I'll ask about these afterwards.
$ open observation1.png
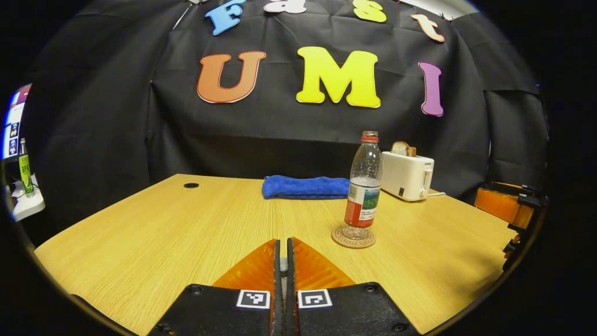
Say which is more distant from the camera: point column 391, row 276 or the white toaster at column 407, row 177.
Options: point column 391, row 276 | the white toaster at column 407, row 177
the white toaster at column 407, row 177
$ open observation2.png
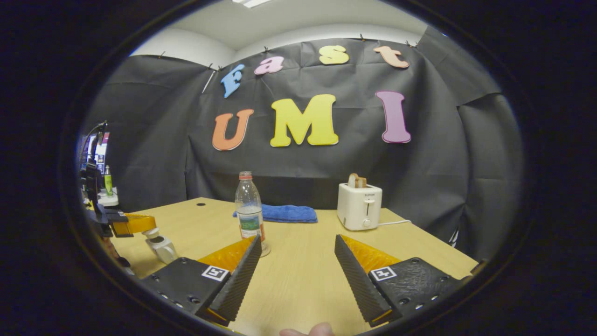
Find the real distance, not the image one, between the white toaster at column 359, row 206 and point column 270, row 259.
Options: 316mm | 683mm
316mm
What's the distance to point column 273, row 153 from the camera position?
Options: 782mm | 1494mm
782mm
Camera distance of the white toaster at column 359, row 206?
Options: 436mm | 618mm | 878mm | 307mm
436mm
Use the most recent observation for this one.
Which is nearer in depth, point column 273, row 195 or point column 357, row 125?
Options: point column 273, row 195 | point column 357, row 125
point column 357, row 125
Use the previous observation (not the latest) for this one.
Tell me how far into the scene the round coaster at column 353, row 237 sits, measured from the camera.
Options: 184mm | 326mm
326mm
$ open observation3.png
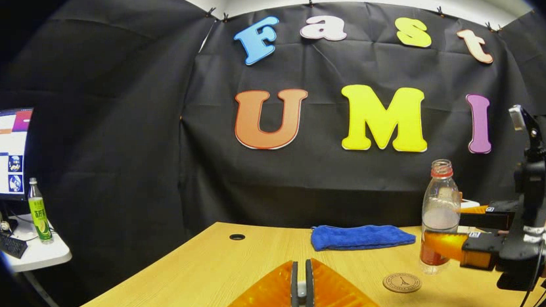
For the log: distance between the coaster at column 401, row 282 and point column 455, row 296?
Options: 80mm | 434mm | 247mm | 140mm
140mm
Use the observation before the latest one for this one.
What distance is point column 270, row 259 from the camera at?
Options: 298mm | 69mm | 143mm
298mm
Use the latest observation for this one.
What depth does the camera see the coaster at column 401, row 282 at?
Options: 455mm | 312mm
312mm
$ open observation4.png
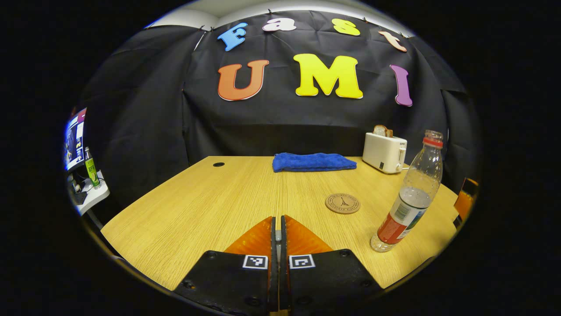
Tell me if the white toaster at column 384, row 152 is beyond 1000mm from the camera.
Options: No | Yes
No
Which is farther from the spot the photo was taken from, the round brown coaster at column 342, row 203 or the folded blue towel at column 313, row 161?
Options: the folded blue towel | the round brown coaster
the folded blue towel
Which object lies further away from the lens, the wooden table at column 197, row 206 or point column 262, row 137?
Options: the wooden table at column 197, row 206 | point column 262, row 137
point column 262, row 137
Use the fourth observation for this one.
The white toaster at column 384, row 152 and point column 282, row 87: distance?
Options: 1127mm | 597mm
597mm
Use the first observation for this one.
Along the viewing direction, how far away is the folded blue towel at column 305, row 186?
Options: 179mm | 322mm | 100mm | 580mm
580mm
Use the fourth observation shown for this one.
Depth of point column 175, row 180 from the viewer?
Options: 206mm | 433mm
433mm
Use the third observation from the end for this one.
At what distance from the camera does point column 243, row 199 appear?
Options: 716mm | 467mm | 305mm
305mm
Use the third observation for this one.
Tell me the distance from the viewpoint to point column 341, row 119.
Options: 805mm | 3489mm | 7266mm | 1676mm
805mm
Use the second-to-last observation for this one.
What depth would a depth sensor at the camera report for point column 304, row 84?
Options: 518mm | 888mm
888mm
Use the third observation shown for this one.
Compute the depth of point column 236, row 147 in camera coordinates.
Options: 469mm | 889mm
889mm
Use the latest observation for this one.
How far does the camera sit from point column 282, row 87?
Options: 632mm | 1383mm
632mm
